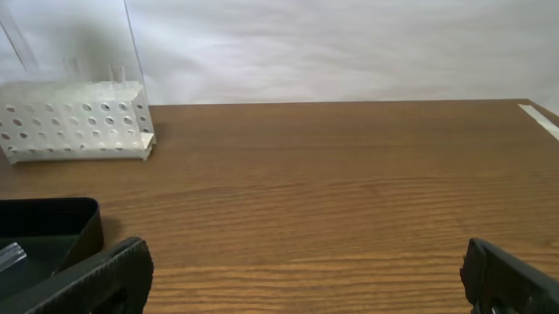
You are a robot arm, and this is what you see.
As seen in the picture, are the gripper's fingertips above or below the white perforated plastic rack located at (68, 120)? Below.
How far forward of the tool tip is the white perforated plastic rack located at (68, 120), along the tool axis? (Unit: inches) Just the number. 11.2
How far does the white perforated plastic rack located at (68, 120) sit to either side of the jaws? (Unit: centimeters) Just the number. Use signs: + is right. -32.7
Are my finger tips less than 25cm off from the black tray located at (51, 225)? Nope.
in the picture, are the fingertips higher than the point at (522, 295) Yep.
